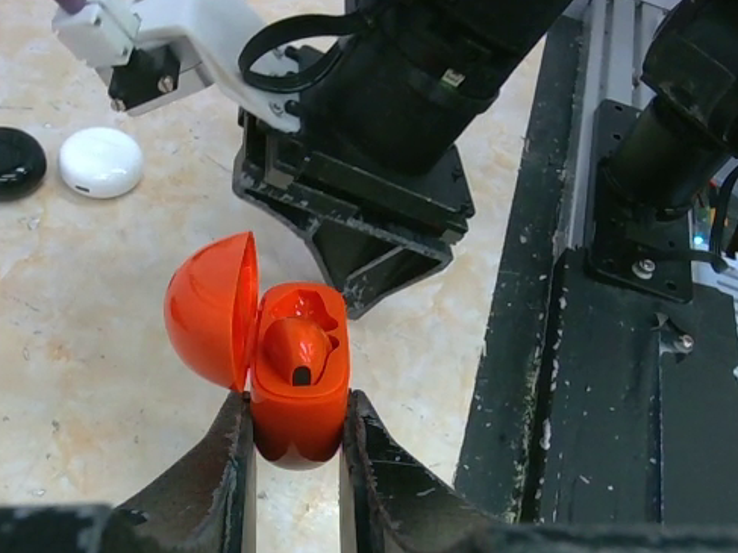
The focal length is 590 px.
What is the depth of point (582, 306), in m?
0.36
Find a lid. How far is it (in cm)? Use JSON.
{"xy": [212, 291], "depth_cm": 11.4}
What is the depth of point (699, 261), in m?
0.40
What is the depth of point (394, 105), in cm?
20.8
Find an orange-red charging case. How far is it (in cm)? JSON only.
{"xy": [287, 343], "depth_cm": 11.6}
